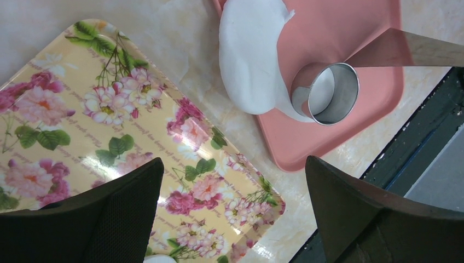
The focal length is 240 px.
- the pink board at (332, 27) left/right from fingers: 11.2 centimetres to the right
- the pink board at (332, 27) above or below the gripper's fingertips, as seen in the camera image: above
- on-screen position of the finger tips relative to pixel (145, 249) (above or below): above
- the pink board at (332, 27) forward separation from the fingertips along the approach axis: 18.6 centimetres
